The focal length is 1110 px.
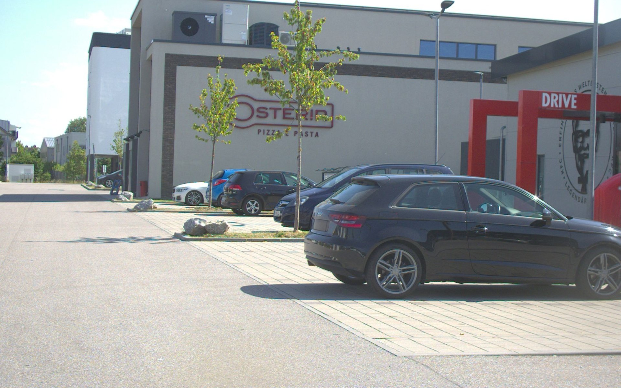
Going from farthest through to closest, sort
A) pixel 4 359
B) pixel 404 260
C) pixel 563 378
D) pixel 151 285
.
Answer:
pixel 151 285 > pixel 404 260 > pixel 4 359 > pixel 563 378

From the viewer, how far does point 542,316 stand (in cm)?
1175

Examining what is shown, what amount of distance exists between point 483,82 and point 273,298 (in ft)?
133

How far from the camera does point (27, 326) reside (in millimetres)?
10371

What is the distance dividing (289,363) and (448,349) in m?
1.51

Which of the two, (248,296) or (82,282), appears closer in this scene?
(248,296)

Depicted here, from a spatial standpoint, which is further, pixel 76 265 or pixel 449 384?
pixel 76 265

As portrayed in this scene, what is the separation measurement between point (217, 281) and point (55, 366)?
617 cm

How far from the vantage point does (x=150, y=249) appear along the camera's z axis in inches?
782

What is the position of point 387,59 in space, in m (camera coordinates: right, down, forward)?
(3.60, -5.94, 50.54)

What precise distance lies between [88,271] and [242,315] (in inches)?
210

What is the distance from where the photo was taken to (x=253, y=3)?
52696mm

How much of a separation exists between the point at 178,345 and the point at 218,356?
69 centimetres

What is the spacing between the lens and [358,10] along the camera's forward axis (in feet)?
177

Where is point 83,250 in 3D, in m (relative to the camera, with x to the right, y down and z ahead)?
(-4.05, 1.07, 19.99)

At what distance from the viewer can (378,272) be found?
40.5ft

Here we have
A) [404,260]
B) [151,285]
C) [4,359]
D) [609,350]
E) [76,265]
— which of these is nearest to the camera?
[4,359]

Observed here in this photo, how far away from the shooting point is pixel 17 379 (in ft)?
25.6

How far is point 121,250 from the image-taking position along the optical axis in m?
19.8

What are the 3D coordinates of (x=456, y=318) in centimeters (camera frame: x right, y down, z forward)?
(151, 130, 1134)

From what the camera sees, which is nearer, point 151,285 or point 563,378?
point 563,378

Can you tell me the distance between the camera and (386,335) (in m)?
9.85

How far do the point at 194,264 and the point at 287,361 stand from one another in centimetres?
866
